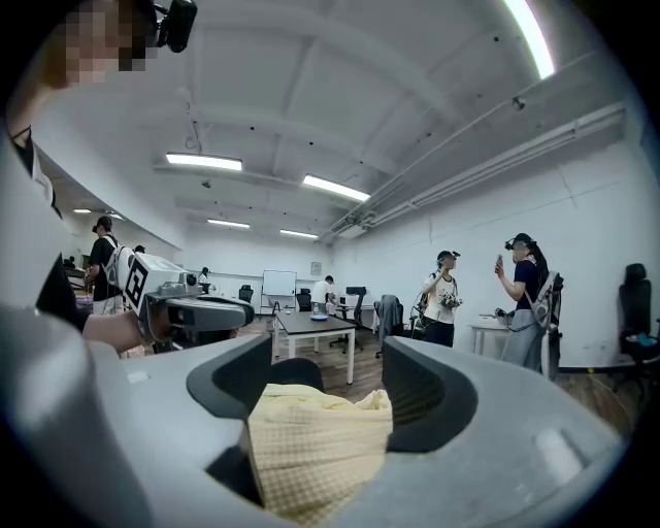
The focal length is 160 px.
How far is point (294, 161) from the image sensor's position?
2798 millimetres

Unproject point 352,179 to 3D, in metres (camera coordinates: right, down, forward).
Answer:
(0.569, -1.835, 3.298)

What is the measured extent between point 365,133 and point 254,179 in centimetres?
241.7

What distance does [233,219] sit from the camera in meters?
4.64

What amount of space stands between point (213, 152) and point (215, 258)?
3459mm

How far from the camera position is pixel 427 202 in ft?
7.93

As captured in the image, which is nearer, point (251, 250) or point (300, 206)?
point (300, 206)

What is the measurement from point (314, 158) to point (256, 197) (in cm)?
198.5

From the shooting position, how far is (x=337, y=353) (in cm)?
252.9

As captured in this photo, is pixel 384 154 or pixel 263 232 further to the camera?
pixel 263 232

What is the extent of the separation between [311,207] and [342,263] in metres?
2.28

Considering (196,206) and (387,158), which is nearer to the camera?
(387,158)

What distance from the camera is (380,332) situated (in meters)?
2.18

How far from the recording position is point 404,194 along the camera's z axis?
311.3 cm

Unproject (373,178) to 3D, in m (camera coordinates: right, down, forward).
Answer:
(1.054, -1.844, 3.212)

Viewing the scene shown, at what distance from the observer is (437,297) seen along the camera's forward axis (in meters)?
1.43

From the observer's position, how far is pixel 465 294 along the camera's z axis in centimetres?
197.0
